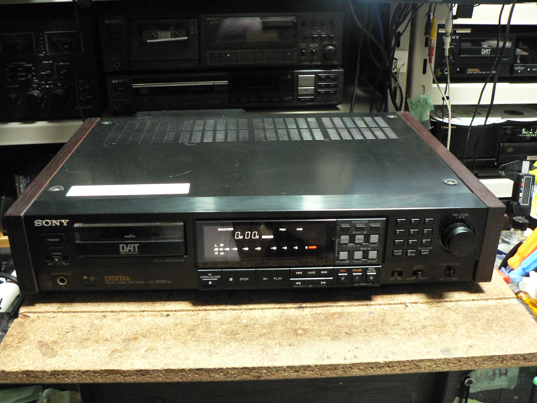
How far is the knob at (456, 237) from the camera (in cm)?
53.9
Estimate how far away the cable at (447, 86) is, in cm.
89.4
